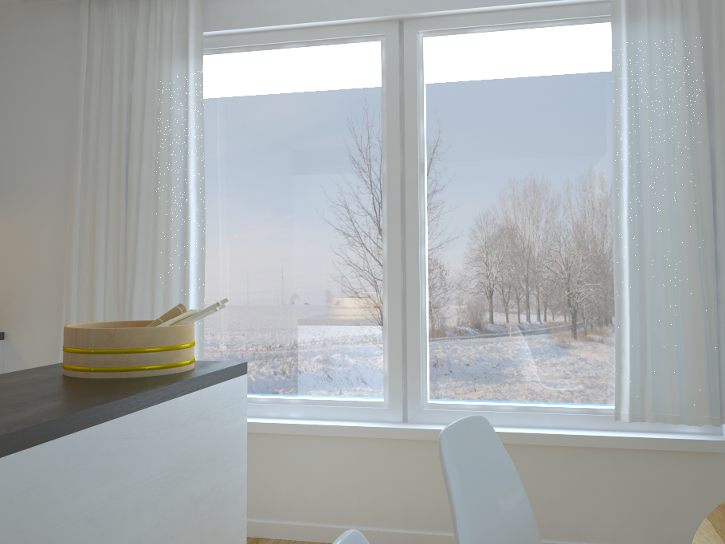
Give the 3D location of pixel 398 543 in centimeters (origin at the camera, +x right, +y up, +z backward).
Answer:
(16, -122, -326)

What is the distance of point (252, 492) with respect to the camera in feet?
11.3

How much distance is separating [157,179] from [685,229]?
2434 millimetres

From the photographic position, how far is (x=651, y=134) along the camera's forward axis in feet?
9.59

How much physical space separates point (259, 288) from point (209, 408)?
58.7 inches

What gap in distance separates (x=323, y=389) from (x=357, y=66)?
1.58 metres

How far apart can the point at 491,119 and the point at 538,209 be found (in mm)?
479

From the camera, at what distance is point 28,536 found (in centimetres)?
135

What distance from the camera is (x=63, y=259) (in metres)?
3.69

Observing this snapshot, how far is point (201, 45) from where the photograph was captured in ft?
11.5

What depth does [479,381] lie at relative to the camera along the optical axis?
3.27 meters

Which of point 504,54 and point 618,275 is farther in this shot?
point 504,54

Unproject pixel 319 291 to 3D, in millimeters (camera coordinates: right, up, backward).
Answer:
(-207, -92, -3458)

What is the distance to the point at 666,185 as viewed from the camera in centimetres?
290

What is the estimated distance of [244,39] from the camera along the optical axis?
3525 millimetres

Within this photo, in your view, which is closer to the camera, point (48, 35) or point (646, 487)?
point (646, 487)

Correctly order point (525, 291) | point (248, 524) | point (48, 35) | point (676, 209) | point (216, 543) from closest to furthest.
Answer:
point (216, 543) → point (676, 209) → point (525, 291) → point (248, 524) → point (48, 35)

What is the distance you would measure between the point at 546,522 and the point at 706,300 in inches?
46.0

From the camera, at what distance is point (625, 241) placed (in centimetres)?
298

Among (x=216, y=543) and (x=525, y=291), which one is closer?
(x=216, y=543)

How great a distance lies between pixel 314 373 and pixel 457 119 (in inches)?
55.2

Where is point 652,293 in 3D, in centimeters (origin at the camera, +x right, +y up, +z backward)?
(120, -9, -290)

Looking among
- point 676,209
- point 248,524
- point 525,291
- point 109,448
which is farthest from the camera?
point 248,524
